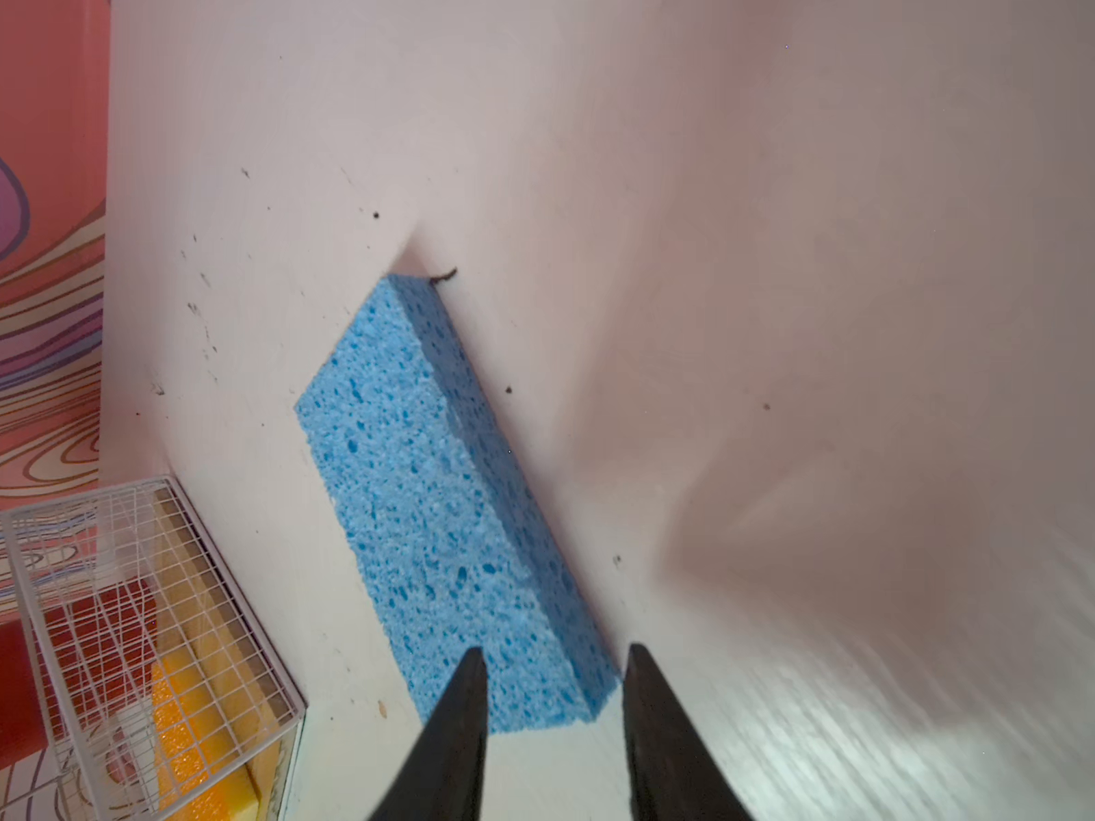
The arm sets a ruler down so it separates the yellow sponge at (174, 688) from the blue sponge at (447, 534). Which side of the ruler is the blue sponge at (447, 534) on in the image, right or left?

right

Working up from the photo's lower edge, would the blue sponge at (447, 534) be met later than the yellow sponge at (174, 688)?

yes

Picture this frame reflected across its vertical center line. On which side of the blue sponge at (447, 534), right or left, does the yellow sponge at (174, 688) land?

right

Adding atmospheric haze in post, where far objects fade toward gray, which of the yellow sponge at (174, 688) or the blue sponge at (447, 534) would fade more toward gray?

the yellow sponge

